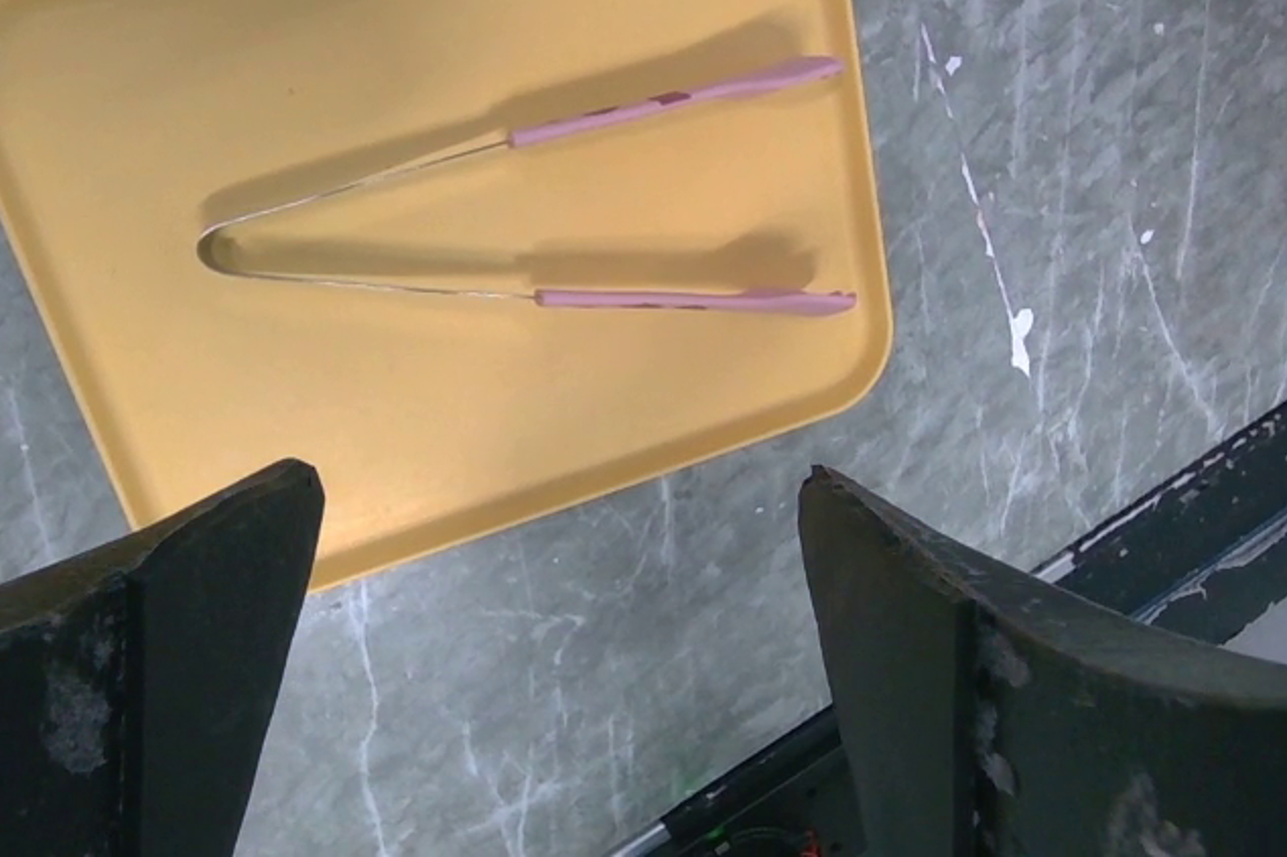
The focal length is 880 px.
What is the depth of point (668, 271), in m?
0.35
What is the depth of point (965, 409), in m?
0.41
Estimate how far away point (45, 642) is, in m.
0.08
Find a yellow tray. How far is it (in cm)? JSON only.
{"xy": [189, 84], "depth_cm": 28.9}
